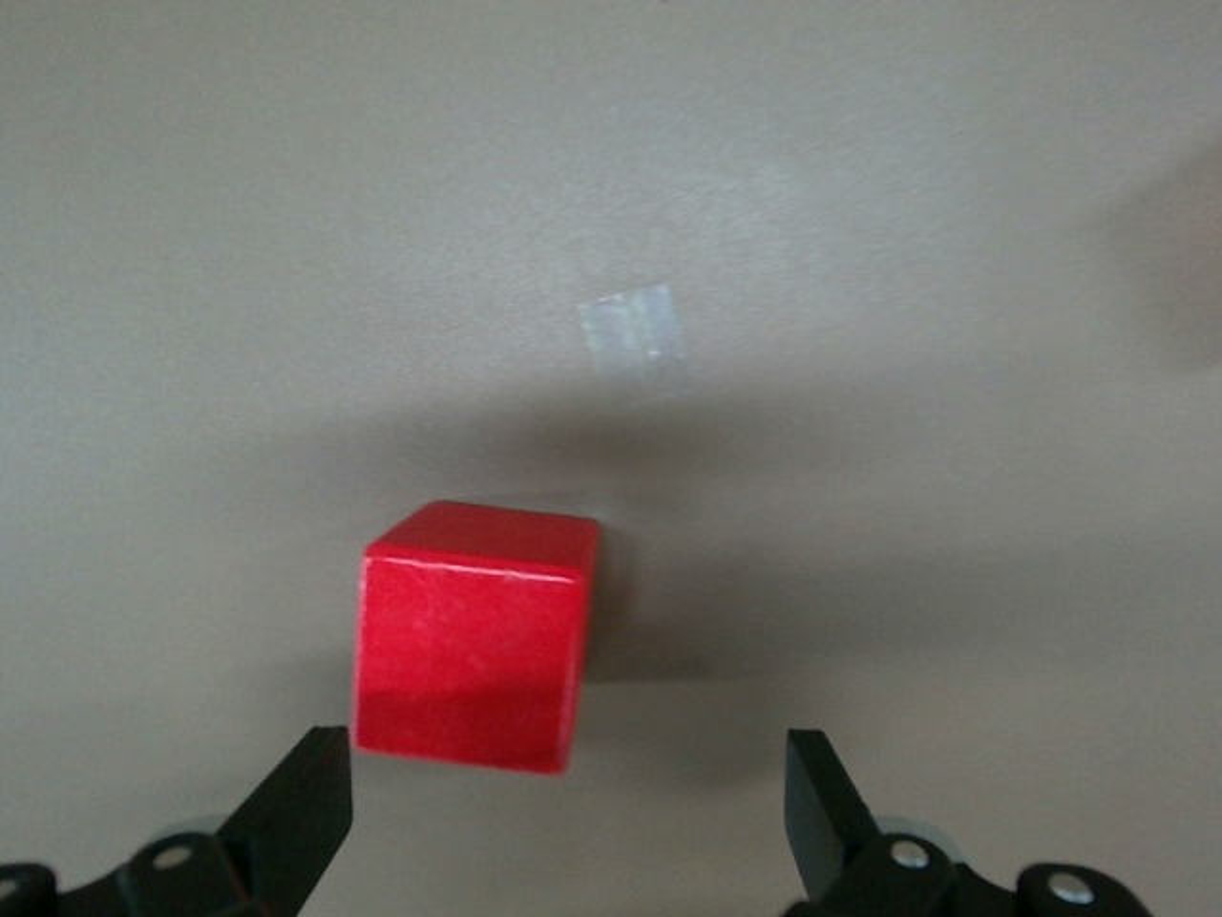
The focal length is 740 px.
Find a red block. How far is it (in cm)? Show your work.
Position in the image: (472, 591)
Edges: (360, 621), (582, 647)
Size in pixels = sqrt((582 - 360)^2 + (647 - 621)^2) = 224 px
Real size: about 4.7 cm
Depth = focal length * real size / size in pixels = 740 * 4.7 / 224 = 15.5 cm
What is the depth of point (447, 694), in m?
0.157
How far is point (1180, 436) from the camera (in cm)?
20.1
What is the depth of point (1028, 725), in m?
0.215
